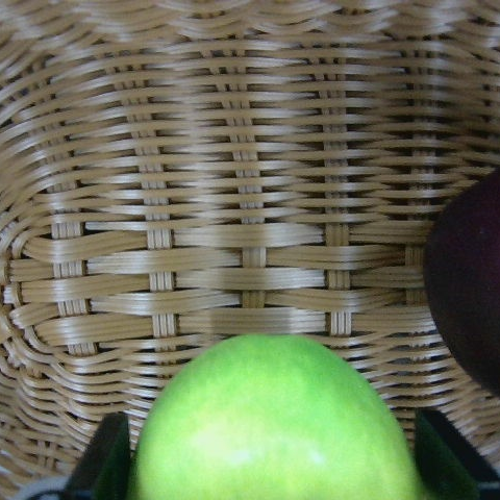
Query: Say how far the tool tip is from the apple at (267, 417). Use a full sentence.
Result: Measured from the fingertips, the apple at (267, 417) is 1.4in away.
